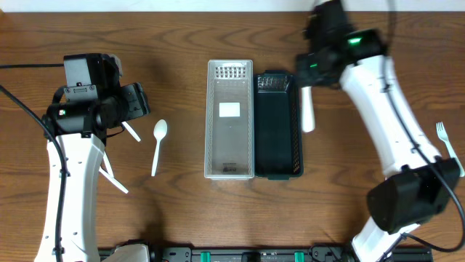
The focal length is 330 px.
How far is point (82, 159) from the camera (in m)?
0.445
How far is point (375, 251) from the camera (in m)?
0.608
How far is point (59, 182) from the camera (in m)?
0.429
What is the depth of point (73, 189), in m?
0.427
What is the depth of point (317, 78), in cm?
67.8
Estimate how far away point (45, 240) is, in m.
0.401
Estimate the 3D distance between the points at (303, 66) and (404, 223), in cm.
36.0
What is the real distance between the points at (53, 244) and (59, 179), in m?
0.081
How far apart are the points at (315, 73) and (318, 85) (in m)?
0.051
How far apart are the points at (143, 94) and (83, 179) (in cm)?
26.5
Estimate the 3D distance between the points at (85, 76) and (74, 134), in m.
0.107
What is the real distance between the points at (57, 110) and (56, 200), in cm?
13.3
